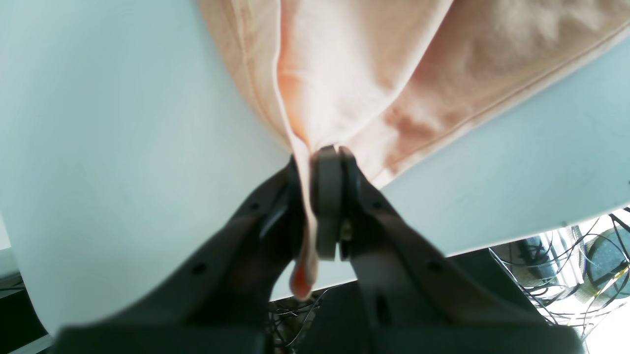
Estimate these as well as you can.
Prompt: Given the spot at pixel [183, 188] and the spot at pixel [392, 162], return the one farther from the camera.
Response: the spot at pixel [183, 188]

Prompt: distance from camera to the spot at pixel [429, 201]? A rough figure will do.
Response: about 141 mm

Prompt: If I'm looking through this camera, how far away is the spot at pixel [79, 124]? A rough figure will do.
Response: about 220 mm

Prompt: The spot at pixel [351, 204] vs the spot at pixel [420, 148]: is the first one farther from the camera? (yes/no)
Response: no

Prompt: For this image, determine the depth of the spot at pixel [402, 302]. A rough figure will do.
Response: about 64 mm

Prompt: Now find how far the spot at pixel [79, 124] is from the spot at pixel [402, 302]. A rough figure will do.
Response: about 280 mm

